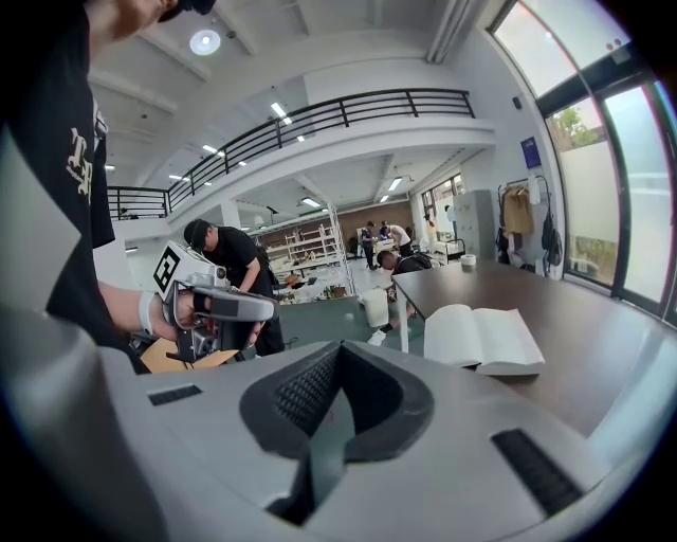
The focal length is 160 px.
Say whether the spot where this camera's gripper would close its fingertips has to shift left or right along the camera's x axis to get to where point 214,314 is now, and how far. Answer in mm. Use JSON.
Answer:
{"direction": "left", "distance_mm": 155}

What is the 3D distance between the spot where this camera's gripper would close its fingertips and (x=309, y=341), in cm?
202.2

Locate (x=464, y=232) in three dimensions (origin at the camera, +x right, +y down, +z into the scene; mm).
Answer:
(2950, -827, 3211)

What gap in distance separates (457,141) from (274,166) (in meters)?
3.325

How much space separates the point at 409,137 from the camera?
212.0 cm

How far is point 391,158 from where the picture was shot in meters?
2.814

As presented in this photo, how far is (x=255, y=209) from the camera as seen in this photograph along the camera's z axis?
436.4 cm

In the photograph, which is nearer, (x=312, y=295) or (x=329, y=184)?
(x=312, y=295)

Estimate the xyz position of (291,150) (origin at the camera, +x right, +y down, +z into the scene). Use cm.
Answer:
(-85.7, -201.3, 235.0)

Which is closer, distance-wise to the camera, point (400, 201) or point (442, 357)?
point (442, 357)

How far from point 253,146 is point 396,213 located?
4.775 m

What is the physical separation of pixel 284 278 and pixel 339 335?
2.117m

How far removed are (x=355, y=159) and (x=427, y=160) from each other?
7.955ft

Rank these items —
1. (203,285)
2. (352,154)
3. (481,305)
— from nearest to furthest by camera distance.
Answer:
1. (203,285)
2. (481,305)
3. (352,154)

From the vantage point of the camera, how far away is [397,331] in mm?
1670

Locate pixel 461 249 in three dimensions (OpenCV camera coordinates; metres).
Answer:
(3.017, -0.444, 3.435)

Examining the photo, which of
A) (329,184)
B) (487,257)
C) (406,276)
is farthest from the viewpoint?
(329,184)

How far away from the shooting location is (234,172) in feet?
8.456

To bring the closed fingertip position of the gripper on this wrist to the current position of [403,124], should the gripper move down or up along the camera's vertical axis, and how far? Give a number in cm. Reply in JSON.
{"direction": "up", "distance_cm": 240.1}

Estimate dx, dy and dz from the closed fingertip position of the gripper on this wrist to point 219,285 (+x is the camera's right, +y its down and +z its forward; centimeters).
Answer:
(-19.6, -2.3, 12.2)

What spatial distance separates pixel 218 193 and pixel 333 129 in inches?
107.64

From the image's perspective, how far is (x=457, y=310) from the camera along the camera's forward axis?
1.578ft

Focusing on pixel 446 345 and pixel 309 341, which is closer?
pixel 446 345

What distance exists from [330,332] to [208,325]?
6.291 ft

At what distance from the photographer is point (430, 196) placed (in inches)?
194.73

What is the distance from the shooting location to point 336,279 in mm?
3118

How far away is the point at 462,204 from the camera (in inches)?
119.96
